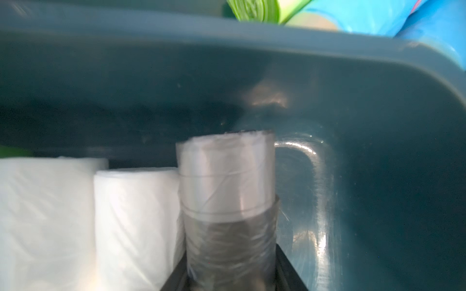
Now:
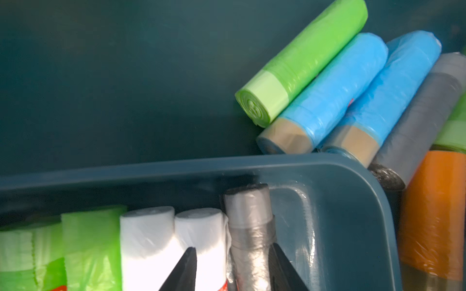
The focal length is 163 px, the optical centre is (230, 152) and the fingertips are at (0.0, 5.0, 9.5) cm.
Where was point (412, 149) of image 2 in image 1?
out of view
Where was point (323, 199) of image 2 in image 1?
[348, 166]
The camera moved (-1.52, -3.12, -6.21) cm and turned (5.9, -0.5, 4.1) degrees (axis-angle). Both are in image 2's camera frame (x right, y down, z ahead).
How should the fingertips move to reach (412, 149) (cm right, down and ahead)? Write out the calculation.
In image 1: out of view, so can't triangulate
Depth by eye ≈ 16.2 cm
Right of the camera = (x - centre x) · depth / focal length = (412 - 230) · 16.2 / 163 = 18.1 cm
Down from the camera = (y - centre y) · depth / focal length = (149 - 152) · 16.2 / 163 = -0.3 cm
Offset = (right, down, depth) - fingertips = (18.1, -0.3, 16.2) - (0.0, 5.0, 9.5) = (18.1, -5.3, 6.7) cm
Between the fingers? no
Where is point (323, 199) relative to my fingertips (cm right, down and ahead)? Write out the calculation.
In image 1: (348, 166)
Lens distortion: small
With the camera's turn undone = (348, 166) rotated by (-5.9, 0.5, -4.1) degrees = (353, 175)
Shift in x = 353 - 323 = 30 px
Pixels from centre = 353 - 230 = 123 px
Depth = (focal length · move right - pixels from centre · move ahead) / shift = (163 · (-1.52) - 123 · (-6.21)) / 30 = (-247.76 - (-763.83)) / 30 = 516.07 / 30 = 17.2 cm
Right of the camera ≈ 9.9 cm
Down from the camera ≈ 4.6 cm
Offset = (right, down, depth) - fingertips = (9.9, 4.6, 17.2) - (0.0, 5.0, 9.5) = (9.9, -0.4, 7.7) cm
Between the fingers? no
